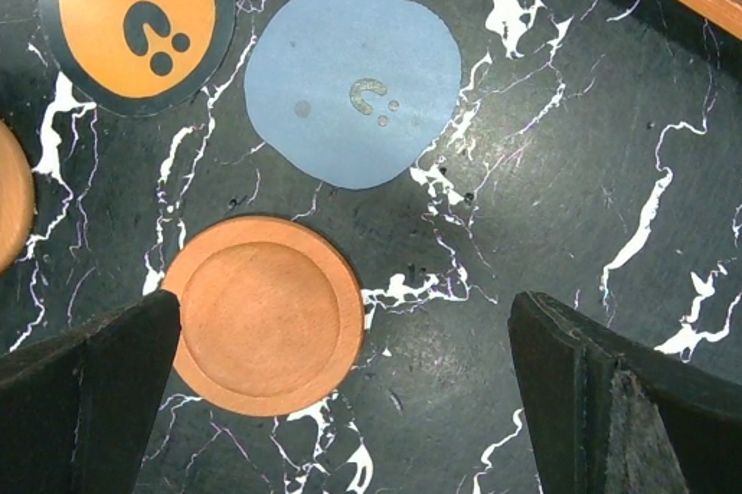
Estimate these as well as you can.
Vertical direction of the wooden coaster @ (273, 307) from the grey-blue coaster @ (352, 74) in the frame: down
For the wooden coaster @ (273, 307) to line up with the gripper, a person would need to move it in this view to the right.
